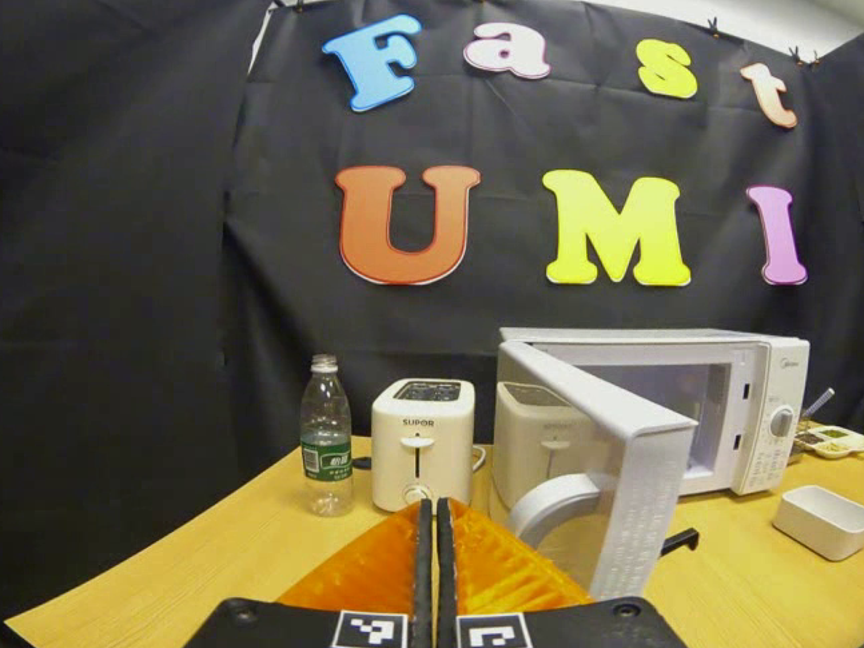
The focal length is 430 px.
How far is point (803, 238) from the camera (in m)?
0.79
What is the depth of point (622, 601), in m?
0.06
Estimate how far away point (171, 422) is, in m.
0.65
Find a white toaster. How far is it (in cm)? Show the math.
Location: (425, 409)
Opposite edges: (373, 444), (472, 444)
Size in the image = 472 − 373 = 99 px
True size ≈ 10.8 cm
Distance from the camera = focal length × true size / size in the image = 430 × 10.8 / 99 = 46.9 cm
